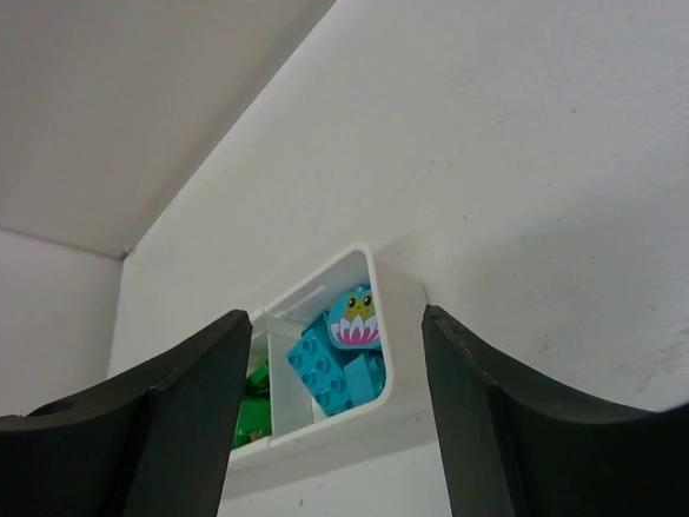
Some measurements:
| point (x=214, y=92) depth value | 63.9 centimetres |
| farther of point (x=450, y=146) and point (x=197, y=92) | point (x=197, y=92) |
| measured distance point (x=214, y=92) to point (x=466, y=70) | 41.4 centimetres |
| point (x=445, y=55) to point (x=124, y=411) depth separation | 28.5 centimetres |
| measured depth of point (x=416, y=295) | 29.3 centimetres |
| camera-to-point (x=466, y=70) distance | 33.5 centimetres |
